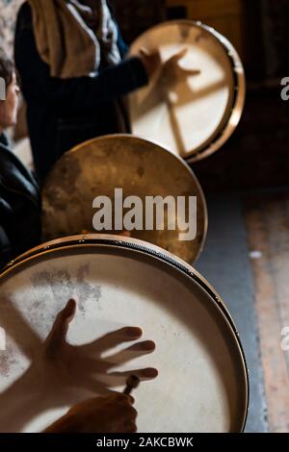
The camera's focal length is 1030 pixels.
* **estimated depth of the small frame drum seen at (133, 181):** 2.57 m
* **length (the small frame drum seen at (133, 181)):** 0.40 m
